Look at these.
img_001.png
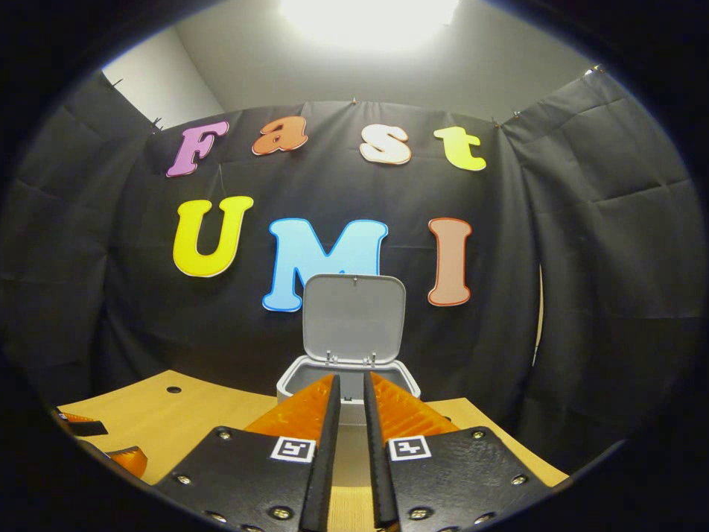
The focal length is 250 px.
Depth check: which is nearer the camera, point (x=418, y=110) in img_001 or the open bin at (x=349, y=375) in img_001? the open bin at (x=349, y=375) in img_001
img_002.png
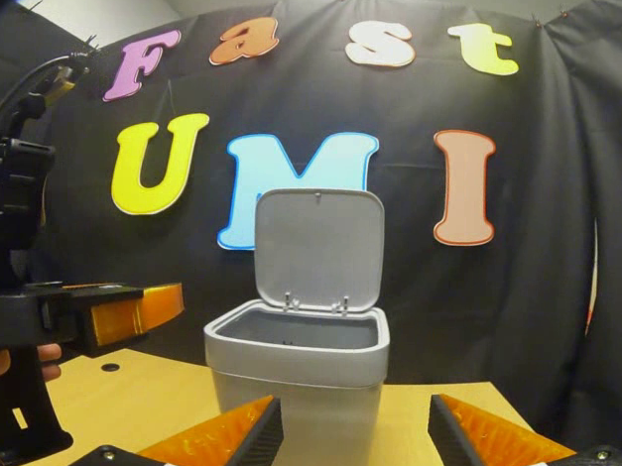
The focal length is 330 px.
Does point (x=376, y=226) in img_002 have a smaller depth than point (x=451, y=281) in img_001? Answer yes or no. yes
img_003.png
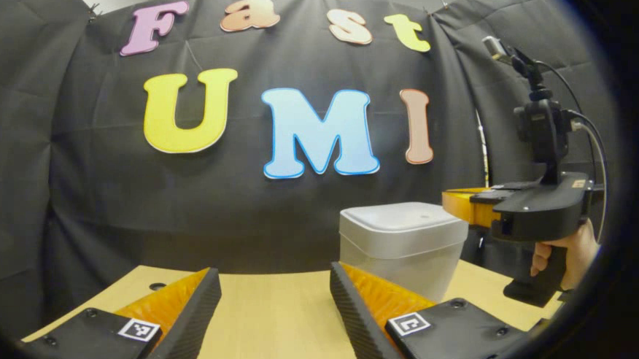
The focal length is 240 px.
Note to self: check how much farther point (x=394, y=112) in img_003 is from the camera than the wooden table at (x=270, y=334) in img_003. 44.6 centimetres
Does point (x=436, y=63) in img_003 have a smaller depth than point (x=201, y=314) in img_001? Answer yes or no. no
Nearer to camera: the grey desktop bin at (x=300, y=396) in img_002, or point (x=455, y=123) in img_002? the grey desktop bin at (x=300, y=396) in img_002
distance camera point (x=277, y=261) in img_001 65.4 centimetres
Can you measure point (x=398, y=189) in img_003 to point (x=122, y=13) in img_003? 162.5 centimetres
